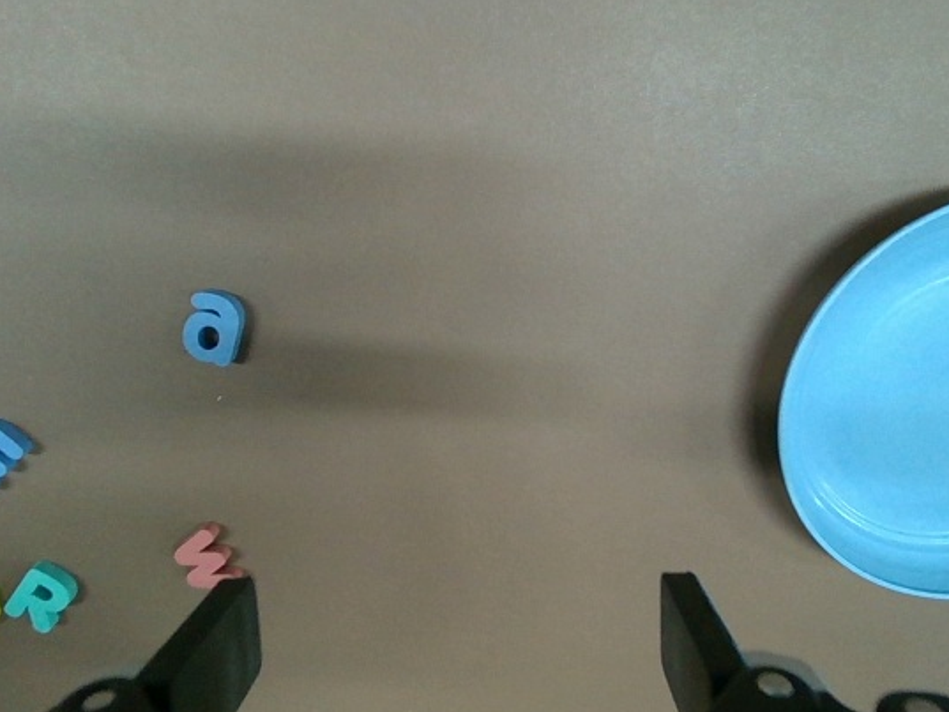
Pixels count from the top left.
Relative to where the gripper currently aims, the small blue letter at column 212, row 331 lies one hundred twenty-two millimetres left and forty-four millimetres up.
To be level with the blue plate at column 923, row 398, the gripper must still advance one hundred sixty millimetres.
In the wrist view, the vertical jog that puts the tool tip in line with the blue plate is eleven millimetres up.
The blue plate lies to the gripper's right.
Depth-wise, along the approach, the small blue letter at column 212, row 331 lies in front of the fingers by one hundred fifty-seven millimetres.
